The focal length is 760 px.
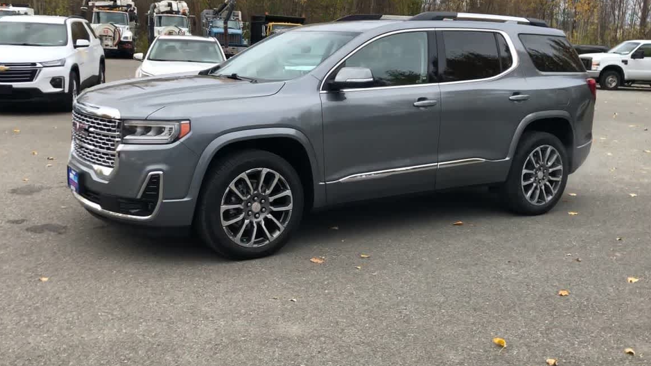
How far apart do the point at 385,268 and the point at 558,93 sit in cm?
288

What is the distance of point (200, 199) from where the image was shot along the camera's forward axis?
527cm

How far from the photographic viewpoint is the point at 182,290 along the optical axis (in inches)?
191

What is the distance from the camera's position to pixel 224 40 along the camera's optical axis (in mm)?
35578

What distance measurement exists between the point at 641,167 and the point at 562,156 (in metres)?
3.56

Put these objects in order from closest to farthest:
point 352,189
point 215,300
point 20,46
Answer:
point 215,300, point 352,189, point 20,46

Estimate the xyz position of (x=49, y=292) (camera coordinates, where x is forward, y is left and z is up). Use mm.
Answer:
(4725, 1702, -675)

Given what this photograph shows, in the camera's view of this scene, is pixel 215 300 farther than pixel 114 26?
No

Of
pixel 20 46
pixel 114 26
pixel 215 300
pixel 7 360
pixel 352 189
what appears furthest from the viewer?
pixel 114 26

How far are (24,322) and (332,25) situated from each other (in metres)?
3.60

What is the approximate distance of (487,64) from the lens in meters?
6.78

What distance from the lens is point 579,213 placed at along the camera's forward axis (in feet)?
24.2

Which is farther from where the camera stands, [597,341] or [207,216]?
[207,216]

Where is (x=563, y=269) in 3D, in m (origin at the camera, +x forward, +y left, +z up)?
(5.50, -1.73, -0.63)

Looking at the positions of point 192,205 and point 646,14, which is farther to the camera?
point 646,14

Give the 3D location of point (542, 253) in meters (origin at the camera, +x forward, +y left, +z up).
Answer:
(5.93, -1.70, -0.55)

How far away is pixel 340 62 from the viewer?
5.86 meters

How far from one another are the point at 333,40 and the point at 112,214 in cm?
225

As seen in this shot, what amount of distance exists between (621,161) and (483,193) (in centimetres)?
364

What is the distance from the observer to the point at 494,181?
6.85 m

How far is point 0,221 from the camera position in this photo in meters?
6.36

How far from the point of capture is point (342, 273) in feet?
17.4

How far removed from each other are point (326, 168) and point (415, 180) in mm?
911
